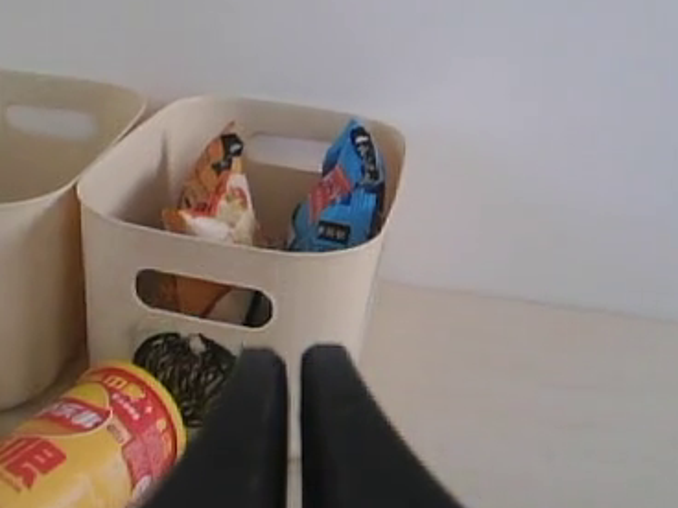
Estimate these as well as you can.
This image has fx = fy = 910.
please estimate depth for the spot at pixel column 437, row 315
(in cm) It's 72.3 cm away.
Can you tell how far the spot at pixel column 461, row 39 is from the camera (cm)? 65.7 cm.
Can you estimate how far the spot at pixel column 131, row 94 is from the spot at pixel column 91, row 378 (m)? Roughly 0.281 m.
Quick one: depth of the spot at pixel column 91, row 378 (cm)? 47.7 cm or so.
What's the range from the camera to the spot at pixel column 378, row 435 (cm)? About 9.4 cm from the camera.
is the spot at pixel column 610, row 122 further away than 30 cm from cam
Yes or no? yes
